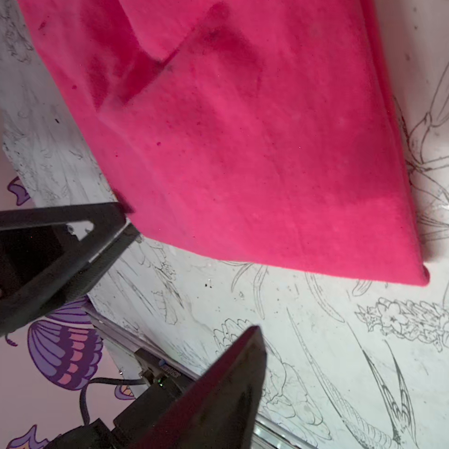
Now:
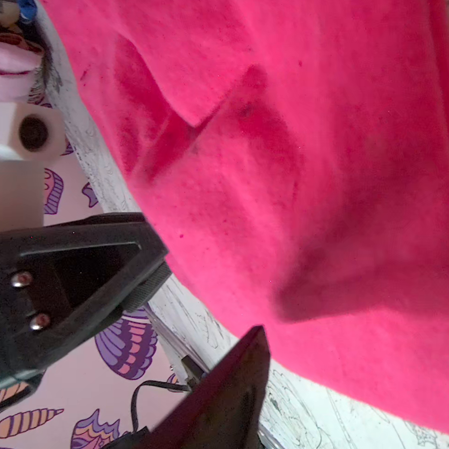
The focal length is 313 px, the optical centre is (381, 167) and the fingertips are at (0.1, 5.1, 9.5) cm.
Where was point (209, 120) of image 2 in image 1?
[182, 52]
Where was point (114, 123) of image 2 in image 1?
[81, 63]
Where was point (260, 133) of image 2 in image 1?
[228, 48]
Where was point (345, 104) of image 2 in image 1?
[294, 5]
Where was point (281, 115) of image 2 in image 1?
[244, 35]
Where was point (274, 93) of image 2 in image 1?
[237, 18]
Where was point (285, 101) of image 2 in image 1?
[247, 22]
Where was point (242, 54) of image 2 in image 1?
out of view
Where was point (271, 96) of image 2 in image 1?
[234, 22]
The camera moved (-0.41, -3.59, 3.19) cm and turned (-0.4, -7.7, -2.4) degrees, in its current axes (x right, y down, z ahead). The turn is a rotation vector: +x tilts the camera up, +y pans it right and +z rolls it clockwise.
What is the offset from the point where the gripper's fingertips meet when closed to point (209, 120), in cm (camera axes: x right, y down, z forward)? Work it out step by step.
In image 1: (182, 52)
Lens distortion: small, but non-square pixels can throw off triangulation
Depth ≈ 11.5 cm
Right of the camera = (x − centre x) × depth ÷ focal length = (209 − 381) × 11.5 ÷ 313 = -6.3 cm
Down from the camera = (y − centre y) × depth ÷ focal length = (120 − 167) × 11.5 ÷ 313 = -1.7 cm
From the fingertips = (right, down, depth) − fingertips = (-6.3, -1.7, 11.5) − (0.1, 5.1, 9.5) = (-6.4, -6.8, 2.0) cm
Is that point where the fingertips would close? no
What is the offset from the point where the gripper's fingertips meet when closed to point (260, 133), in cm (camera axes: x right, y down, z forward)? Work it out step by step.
In image 1: (228, 48)
Lens distortion: small, but non-square pixels can throw off triangulation
Depth ≈ 9.5 cm
Right of the camera = (x − centre x) × depth ÷ focal length = (260 − 381) × 9.5 ÷ 313 = -3.7 cm
Down from the camera = (y − centre y) × depth ÷ focal length = (133 − 167) × 9.5 ÷ 313 = -1.0 cm
From the fingertips = (right, down, depth) − fingertips = (-3.7, -1.0, 9.5) − (0.1, 5.1, 9.5) = (-3.8, -6.1, 0.0) cm
Is that point where the fingertips would close? no
